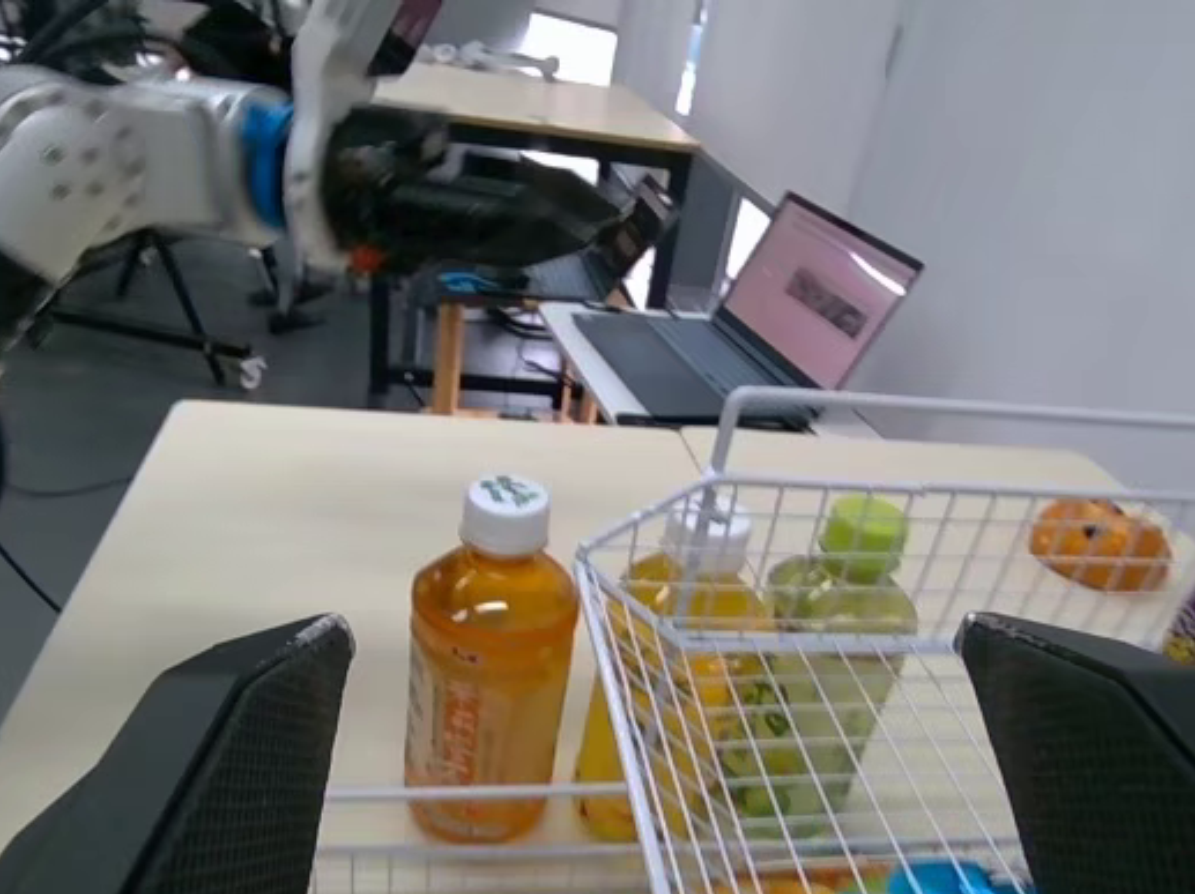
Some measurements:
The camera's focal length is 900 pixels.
### If this photo were printed across a two-page spread, which page would the laptop be on, right or left?
Right.

### Panning a tight window horizontally from the white cap at (505,513) toward the laptop: is that a pan to the left or right?
Right.

### From the camera's view, the space between the yellow bottle at (689,583) and the white cap at (505,513) lies on which side of the yellow bottle at (689,583), left or right?
Left.

### If the lens is focused on the yellow bottle at (689,583), should I tell the photographer to turn the focus nearer or farther to sharpen the laptop?
Farther.

### For an observer way out past the laptop and the yellow bottle at (689,583), facing the camera, which would be the background object, the laptop or the yellow bottle at (689,583)?
The yellow bottle.

